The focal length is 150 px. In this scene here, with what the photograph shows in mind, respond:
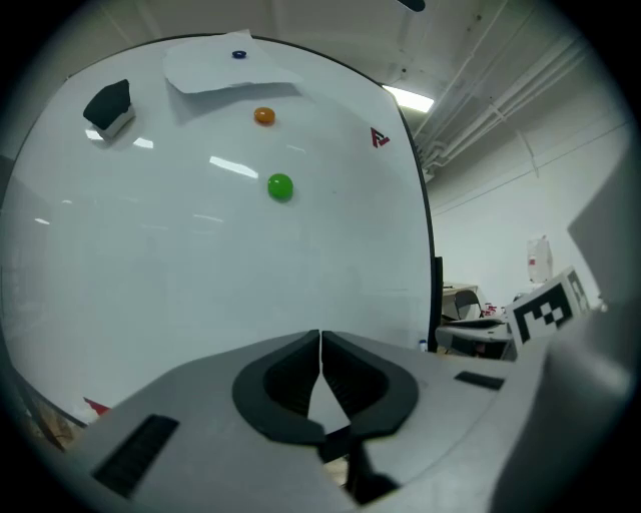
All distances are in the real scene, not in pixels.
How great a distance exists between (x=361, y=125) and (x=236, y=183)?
27.3 cm

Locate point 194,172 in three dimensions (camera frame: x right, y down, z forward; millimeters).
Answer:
(-143, -95, 130)

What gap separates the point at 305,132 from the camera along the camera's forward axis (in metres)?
0.19

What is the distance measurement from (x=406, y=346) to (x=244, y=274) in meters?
0.32

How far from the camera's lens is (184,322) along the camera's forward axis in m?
0.12

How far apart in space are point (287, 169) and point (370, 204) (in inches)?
5.39

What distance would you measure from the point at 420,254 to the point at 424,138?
10.920 ft

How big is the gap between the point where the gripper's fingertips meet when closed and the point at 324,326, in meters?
0.08

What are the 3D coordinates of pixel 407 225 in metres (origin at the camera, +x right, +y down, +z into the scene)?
(0.171, -0.060, 0.273)

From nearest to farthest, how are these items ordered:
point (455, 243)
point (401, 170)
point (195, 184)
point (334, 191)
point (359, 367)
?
point (359, 367), point (195, 184), point (334, 191), point (401, 170), point (455, 243)

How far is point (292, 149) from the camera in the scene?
18.2 cm

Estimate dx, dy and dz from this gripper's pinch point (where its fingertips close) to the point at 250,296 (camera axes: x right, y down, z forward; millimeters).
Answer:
(-83, -10, 41)

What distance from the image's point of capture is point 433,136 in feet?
6.20

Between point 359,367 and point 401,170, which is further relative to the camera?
point 401,170

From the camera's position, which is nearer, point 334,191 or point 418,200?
point 334,191

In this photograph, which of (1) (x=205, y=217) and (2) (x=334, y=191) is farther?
(2) (x=334, y=191)

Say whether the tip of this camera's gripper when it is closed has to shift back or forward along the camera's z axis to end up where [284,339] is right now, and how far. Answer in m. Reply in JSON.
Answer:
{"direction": "back", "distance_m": 0.021}

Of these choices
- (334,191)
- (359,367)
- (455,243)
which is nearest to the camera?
(359,367)

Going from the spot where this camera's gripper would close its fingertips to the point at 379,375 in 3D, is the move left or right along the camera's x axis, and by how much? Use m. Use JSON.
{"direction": "right", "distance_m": 0.018}

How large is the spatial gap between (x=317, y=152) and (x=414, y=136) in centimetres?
285.6

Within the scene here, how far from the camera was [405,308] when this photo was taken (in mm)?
256

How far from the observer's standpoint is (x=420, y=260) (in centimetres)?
28.8

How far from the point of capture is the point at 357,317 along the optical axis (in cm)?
20.7

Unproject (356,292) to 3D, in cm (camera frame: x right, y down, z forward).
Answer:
(5.0, 5.1, 20.9)

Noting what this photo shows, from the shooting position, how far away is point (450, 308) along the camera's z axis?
2.25 metres

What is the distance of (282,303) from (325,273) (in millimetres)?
63

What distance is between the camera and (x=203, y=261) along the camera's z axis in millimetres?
133
